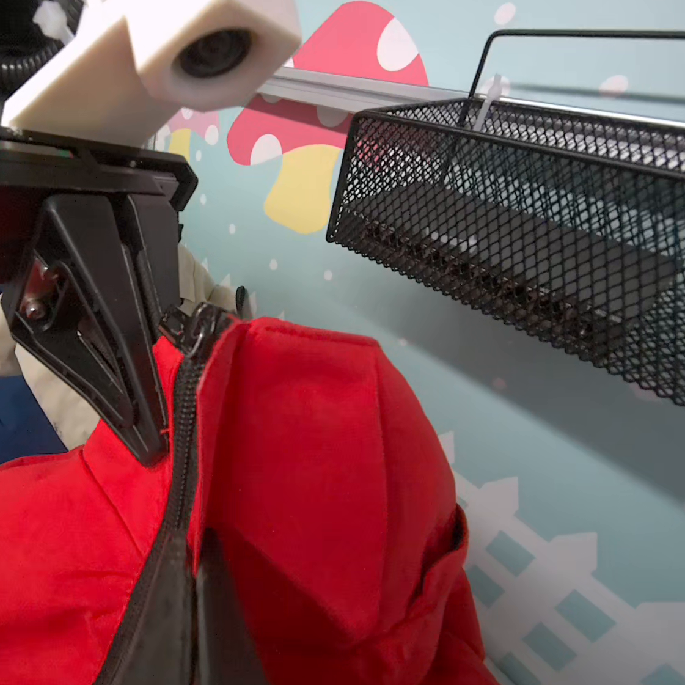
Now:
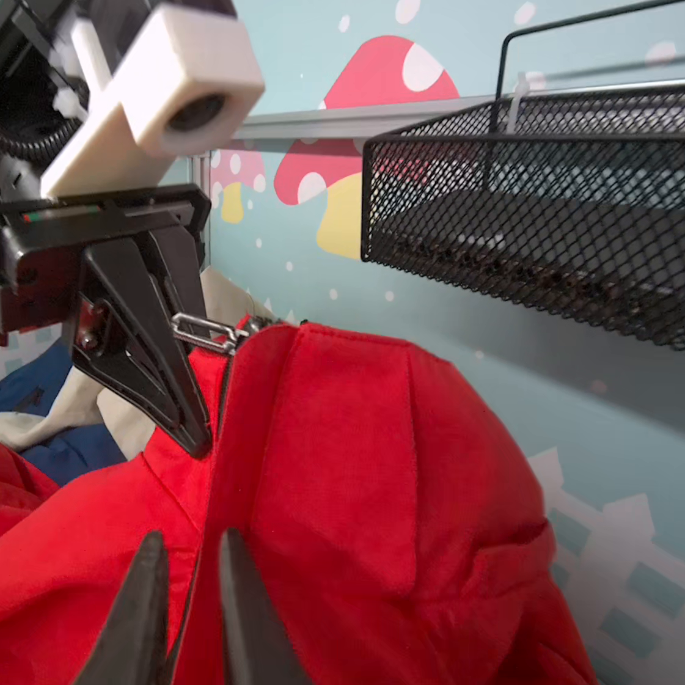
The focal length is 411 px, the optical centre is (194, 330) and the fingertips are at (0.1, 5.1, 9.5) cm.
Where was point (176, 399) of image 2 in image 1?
[132, 395]
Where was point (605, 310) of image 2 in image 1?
[557, 328]
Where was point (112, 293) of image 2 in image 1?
[74, 257]
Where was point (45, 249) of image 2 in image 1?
out of view
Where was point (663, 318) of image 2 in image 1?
[607, 344]
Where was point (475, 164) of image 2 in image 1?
[440, 158]
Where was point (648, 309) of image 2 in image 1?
[596, 333]
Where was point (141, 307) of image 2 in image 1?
[107, 281]
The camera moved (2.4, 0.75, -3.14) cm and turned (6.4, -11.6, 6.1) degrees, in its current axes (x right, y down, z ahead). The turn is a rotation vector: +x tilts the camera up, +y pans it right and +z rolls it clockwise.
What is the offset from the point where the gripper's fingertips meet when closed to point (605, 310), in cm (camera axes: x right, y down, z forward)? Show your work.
Same point in image 1: (557, 328)
Lens distortion: small
Without the rotation = (557, 328) rotated by (-6.4, 11.6, -6.1) degrees = (740, 326)
Shift in x = 740 − 605 = 135 px
Pixels from centre = 740 − 194 = 546 px
Depth = (focal length × move right − pixels from centre × move ahead) ÷ shift = (411 × 2.4 − 546 × (-3.14)) ÷ 135 = (986.4 − (-1714.44)) ÷ 135 = 2700.84 ÷ 135 = 20.0 cm
Right of the camera = (x − centre x) × depth ÷ focal length = (605 − 194) × 20.0 ÷ 411 = 20.0 cm
Down from the camera = (y − centre y) × depth ÷ focal length = (310 − 330) × 20.0 ÷ 411 = -1.0 cm
From the fingertips = (right, down, depth) − fingertips = (20.0, -1.0, 20.0) − (0.1, 5.1, 9.5) = (19.9, -6.1, 10.5) cm
Would the fingertips close on that exact spot? no
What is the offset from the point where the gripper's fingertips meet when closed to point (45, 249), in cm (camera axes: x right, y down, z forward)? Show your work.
Same point in image 1: out of view, so can't triangulate
Estimated depth ≈ 14.7 cm
Right of the camera ≈ -5.3 cm
Down from the camera ≈ -2.7 cm
From the fingertips = (right, down, depth) − fingertips = (-5.3, -2.7, 14.7) − (0.1, 5.1, 9.5) = (-5.4, -7.8, 5.2) cm
Would the fingertips close on that exact spot? no
